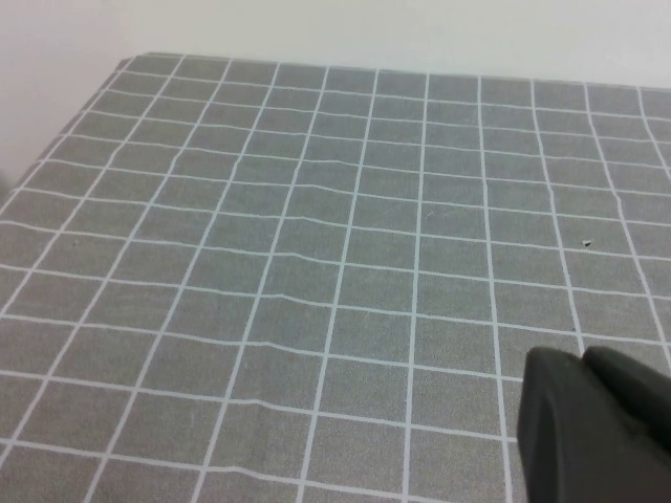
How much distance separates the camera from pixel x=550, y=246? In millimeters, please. 393 millimeters.
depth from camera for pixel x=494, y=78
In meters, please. 0.562 meters.
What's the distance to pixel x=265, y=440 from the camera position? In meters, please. 0.295 meters.
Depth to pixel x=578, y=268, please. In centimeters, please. 37.6 centimeters.
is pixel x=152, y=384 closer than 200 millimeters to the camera No.
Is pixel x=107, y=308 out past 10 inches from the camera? Yes.
